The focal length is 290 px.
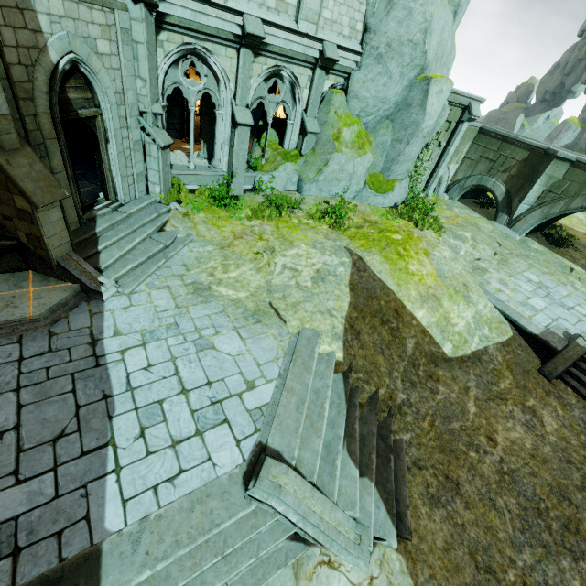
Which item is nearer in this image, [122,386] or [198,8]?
[122,386]

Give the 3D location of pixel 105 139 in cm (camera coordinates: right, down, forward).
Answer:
(-537, -440, 841)

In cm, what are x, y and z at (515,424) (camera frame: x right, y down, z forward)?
(655, 388, 865)

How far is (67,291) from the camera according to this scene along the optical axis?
7090 millimetres

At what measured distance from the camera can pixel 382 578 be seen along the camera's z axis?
5211mm

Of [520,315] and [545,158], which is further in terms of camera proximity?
[545,158]

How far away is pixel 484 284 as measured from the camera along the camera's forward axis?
13.0m

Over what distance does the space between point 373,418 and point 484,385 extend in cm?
474

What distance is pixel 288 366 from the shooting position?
7.21 m

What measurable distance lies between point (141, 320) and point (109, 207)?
14.5 ft

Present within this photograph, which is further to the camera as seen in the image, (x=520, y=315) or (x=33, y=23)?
(x=520, y=315)

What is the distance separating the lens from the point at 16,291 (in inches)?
266

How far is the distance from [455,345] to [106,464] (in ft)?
33.7

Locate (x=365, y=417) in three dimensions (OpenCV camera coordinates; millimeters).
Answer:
(1812, 3111, 7293)

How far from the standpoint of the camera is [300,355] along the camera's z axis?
7496 millimetres

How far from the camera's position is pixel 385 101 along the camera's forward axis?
41.5ft

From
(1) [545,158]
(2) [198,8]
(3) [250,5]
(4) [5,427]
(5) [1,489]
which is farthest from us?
(1) [545,158]

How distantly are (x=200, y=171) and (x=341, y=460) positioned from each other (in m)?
11.2

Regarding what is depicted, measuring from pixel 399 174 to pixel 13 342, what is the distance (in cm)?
1523

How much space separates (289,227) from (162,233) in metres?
4.57

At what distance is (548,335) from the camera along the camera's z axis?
1089cm

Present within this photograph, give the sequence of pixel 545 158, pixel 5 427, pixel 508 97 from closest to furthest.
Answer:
pixel 5 427 < pixel 545 158 < pixel 508 97

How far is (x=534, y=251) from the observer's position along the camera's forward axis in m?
17.8
